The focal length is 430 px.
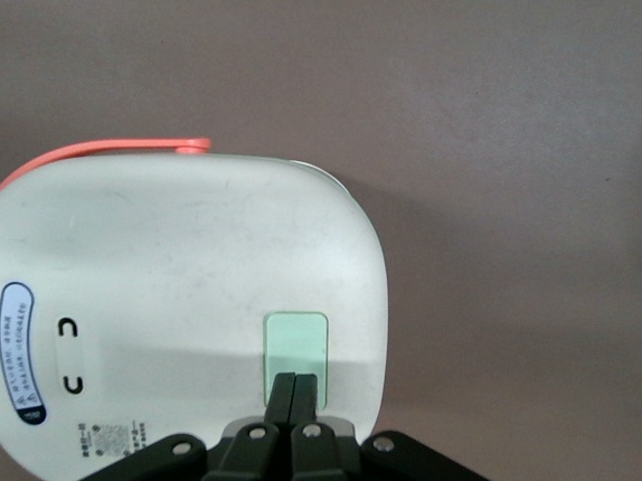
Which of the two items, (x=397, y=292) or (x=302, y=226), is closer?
(x=302, y=226)

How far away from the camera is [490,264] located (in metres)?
0.344

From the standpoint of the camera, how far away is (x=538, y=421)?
1.205ft

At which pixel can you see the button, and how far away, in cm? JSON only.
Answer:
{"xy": [298, 340], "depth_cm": 17.0}

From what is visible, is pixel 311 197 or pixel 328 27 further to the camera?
pixel 328 27

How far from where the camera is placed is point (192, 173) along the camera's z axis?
168 mm

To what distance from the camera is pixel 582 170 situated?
0.329 m

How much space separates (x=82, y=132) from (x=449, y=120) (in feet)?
0.930

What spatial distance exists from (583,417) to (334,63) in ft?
1.184

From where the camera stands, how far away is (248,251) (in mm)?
165

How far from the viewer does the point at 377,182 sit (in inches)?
13.21

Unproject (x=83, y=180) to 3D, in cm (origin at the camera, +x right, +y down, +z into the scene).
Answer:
(-9.5, -2.4, 17.2)

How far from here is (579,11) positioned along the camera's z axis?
309 mm

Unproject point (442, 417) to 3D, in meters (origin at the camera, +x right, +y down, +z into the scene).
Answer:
(0.105, 0.153, 0.369)

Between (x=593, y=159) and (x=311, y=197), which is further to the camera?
(x=593, y=159)

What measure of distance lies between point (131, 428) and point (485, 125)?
0.988 ft

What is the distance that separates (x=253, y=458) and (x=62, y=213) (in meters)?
0.128

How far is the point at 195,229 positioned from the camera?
0.165 m
